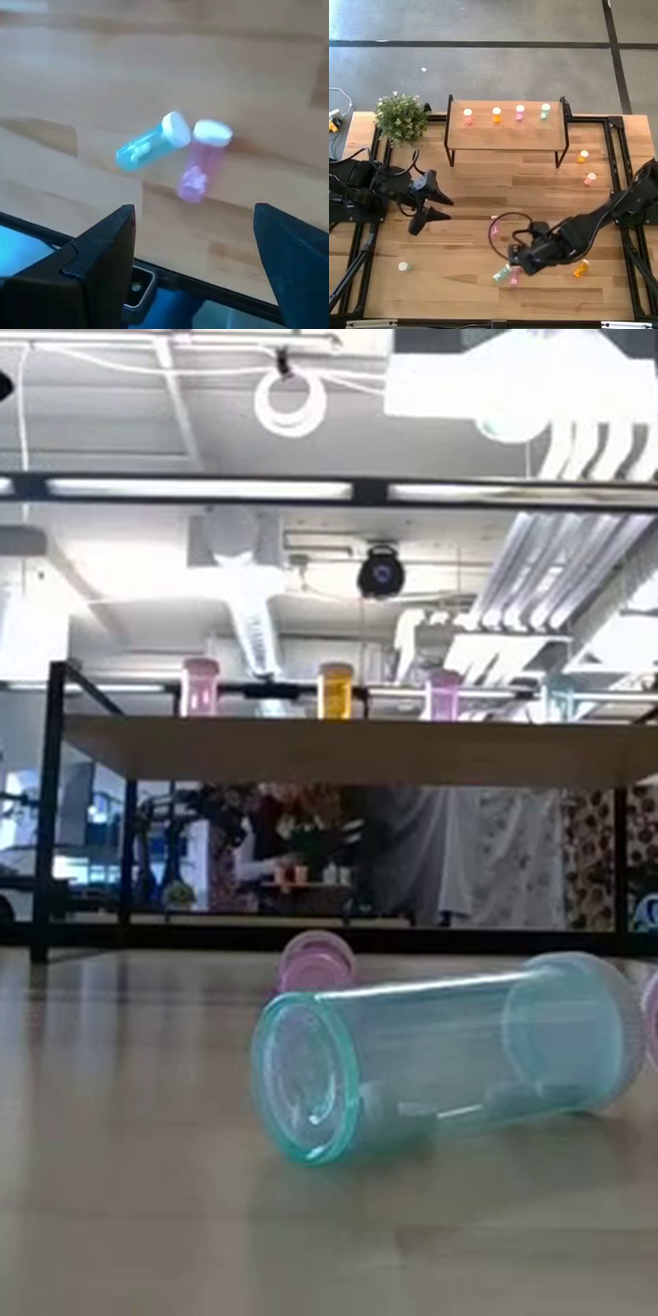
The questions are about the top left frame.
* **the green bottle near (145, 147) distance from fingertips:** 5.6 inches
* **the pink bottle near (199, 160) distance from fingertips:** 5.3 inches
